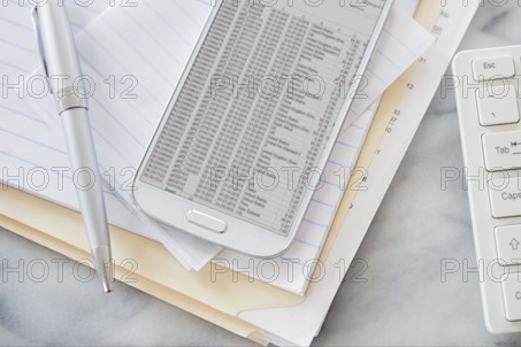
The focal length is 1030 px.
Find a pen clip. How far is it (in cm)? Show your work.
Position in the image: (40, 45)
Opposite edges: (33, 7), (51, 92)
Span in pixels = √((51 - 33)² + (92 - 7)²) = 87 px
Real span ≈ 3.6 cm
Depth = focal length · real span / span in pixels = 1030 · 3.6 / 87 = 42.6 cm
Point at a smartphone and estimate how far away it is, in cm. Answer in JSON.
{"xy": [265, 91], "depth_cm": 42.3}
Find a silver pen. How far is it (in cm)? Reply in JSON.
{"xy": [74, 120], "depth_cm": 41.8}
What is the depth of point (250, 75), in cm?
42.5
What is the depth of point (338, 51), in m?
0.426
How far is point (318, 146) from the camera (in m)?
0.420
